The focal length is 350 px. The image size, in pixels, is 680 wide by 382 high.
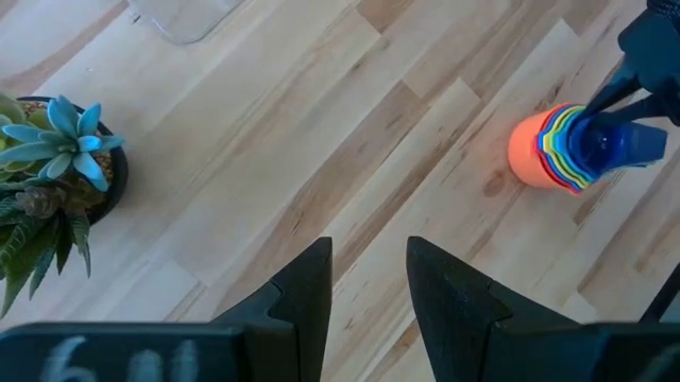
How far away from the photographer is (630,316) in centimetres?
40.5

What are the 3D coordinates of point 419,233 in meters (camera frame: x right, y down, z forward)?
(0.080, 0.041, 0.356)

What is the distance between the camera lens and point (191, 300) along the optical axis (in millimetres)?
313

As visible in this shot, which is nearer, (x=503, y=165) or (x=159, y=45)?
(x=159, y=45)

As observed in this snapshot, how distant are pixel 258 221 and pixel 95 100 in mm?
178

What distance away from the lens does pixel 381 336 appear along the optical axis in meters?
0.347

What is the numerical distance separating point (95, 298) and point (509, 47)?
48.3cm

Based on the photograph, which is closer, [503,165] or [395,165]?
[395,165]

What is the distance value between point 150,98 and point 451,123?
29.5cm

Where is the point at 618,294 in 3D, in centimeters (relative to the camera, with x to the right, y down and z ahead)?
(32.7, 11.9, 40.2)

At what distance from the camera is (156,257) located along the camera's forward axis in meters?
0.308

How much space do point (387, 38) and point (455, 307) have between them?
1.103 ft

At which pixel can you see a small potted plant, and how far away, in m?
(53, 159), 0.213 m

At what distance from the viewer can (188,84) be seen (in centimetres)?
31.5

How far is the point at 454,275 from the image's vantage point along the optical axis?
7.8cm

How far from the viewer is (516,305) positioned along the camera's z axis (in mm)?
64

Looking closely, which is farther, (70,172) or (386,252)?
(386,252)

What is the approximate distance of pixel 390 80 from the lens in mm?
353
